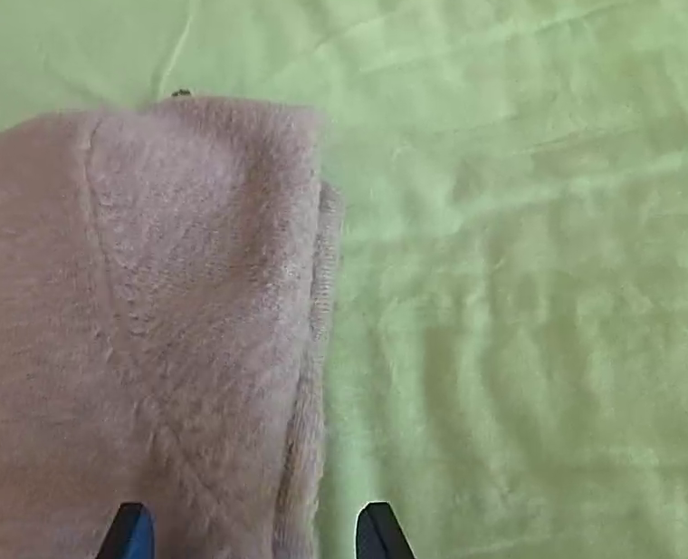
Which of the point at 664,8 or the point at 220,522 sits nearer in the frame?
the point at 220,522

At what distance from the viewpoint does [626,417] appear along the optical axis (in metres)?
0.152

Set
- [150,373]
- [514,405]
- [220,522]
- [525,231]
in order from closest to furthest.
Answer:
[220,522] → [150,373] → [514,405] → [525,231]

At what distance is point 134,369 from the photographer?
144mm

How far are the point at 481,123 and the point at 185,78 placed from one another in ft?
0.486

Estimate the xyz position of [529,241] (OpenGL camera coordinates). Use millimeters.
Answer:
(69, 16, -200)

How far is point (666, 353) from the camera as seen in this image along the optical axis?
159mm

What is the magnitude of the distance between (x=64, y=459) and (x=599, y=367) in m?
0.163

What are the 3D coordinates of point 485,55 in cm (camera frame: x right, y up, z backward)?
(6.8, 10.5, -24.1)

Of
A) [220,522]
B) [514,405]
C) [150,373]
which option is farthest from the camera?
[514,405]

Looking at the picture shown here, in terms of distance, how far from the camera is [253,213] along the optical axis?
0.173 m

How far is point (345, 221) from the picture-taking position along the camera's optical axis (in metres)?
0.221

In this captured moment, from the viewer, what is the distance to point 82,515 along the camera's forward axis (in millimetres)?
124

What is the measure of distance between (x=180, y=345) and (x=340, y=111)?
0.144 m

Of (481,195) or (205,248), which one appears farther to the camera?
(481,195)

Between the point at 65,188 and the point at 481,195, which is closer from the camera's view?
the point at 65,188

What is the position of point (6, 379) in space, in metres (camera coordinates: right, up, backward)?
(-0.103, -0.028, -0.148)

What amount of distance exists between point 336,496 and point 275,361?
54 mm

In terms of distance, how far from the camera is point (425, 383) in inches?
7.13

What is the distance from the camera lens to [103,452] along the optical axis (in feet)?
0.434

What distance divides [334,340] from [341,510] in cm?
6.1

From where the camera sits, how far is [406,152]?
23.2cm

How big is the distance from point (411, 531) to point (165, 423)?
80 mm
